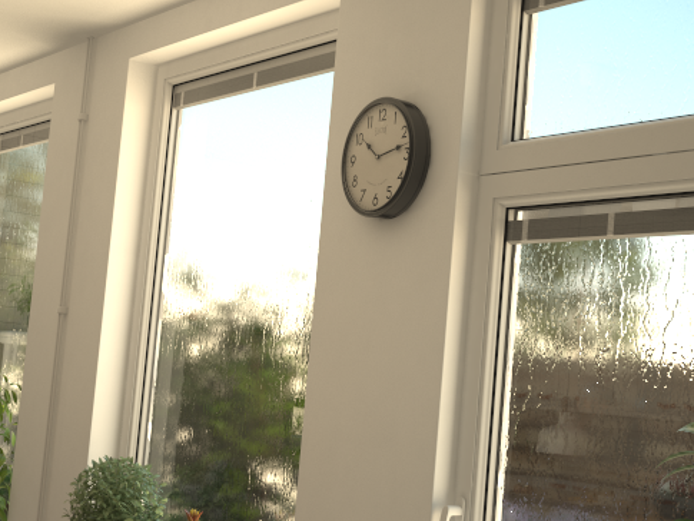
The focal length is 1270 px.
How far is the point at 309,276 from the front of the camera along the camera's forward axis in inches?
177

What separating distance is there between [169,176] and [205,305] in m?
0.69

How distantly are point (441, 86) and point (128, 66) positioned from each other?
216 cm

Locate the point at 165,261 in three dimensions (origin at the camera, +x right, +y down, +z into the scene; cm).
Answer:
(-76, 0, 538)

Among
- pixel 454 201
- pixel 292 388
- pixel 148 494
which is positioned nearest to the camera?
pixel 454 201

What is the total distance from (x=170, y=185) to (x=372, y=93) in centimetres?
164

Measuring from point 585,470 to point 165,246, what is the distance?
8.60ft

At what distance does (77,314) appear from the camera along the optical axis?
5594mm

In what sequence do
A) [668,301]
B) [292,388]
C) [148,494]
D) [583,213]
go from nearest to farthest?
[668,301]
[583,213]
[292,388]
[148,494]

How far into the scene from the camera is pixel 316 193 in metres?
4.53

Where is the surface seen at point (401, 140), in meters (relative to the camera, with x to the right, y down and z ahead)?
(0.16, -0.35, 3.76)

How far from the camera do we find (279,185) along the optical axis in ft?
15.5

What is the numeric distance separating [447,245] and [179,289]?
1892mm

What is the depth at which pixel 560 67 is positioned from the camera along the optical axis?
352 centimetres

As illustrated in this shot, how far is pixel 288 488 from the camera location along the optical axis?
175 inches

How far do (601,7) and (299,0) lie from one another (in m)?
1.35

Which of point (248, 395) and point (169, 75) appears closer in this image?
point (248, 395)

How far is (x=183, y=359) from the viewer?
5150 mm

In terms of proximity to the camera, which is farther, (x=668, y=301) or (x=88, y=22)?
(x=88, y=22)

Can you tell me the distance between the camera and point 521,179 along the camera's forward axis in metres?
3.54

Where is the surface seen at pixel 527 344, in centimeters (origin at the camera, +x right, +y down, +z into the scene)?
(50, 23, 349)

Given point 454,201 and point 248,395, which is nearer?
point 454,201

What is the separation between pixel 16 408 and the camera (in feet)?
21.2
